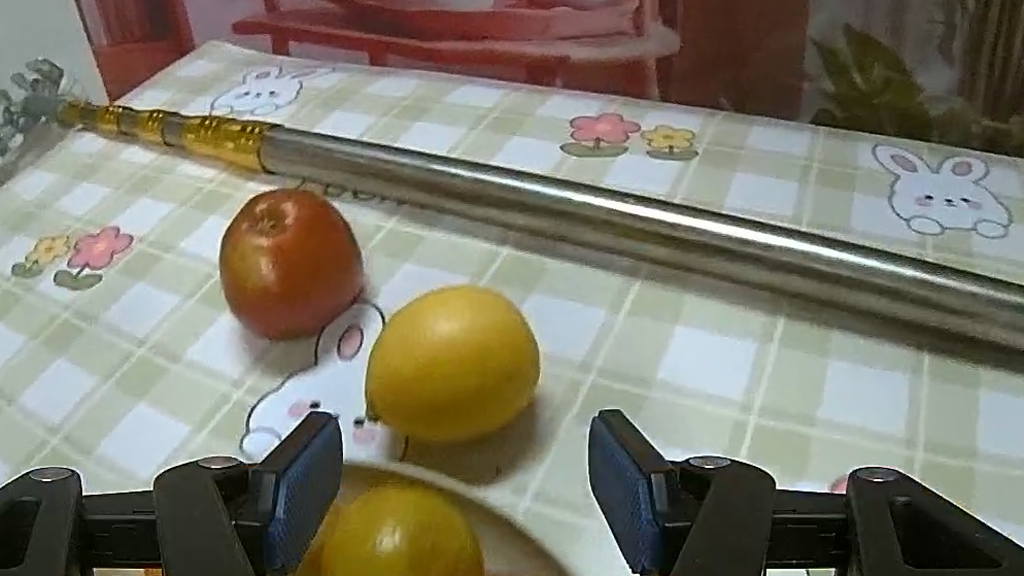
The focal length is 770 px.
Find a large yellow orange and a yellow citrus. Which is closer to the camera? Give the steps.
Large yellow orange: pixel (456, 361), depth ≈ 25.2 cm
Yellow citrus: pixel (399, 542), depth ≈ 19.7 cm
Depths: 19.7 < 25.2
Answer: yellow citrus
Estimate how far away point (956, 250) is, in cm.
31.9
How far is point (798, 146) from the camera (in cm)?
41.0
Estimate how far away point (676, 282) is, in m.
0.331
